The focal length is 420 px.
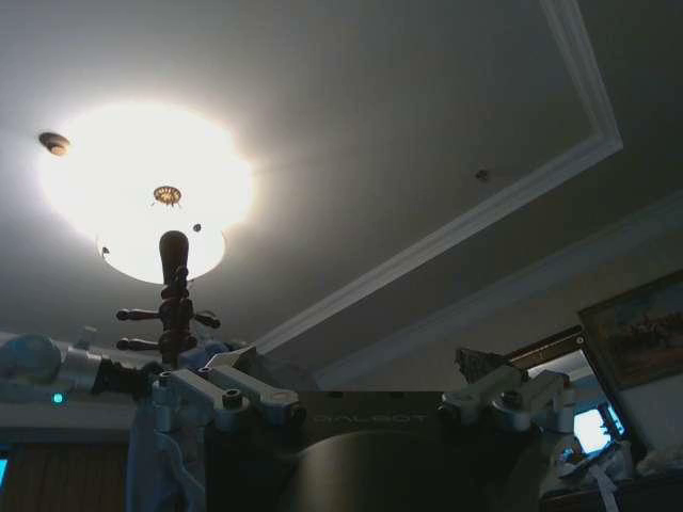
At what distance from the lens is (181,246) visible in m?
1.173

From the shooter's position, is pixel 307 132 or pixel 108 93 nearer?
pixel 108 93

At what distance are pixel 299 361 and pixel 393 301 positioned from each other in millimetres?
1226

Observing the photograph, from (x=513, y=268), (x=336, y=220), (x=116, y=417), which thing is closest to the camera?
(x=336, y=220)

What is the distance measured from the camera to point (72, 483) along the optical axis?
4.297m

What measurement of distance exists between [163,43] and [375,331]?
9.899 ft

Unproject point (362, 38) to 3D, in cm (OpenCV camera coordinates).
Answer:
(10.9, -92.2, 173.1)

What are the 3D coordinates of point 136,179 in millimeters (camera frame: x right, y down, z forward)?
(-1016, -404, 2105)

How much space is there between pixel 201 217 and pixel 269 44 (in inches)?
30.87

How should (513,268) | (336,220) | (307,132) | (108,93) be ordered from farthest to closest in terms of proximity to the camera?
(513,268) > (336,220) > (307,132) > (108,93)

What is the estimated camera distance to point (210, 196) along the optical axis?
7.571 ft

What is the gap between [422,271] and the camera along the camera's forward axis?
319.9 centimetres

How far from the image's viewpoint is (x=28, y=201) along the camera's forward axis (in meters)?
2.084

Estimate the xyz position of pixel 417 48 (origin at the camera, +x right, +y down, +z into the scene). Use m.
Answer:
(0.357, -0.925, 1.816)

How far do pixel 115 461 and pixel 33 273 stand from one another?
313.1 centimetres

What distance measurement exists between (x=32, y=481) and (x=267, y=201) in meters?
4.004

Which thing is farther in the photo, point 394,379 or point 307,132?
point 394,379

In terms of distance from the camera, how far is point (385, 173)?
2.433 meters

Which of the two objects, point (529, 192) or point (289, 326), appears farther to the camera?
point (289, 326)

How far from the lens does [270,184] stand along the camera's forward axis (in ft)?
7.608

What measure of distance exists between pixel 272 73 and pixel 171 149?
0.628 m

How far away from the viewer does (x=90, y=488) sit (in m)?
4.378

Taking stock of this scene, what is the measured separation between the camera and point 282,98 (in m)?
1.891
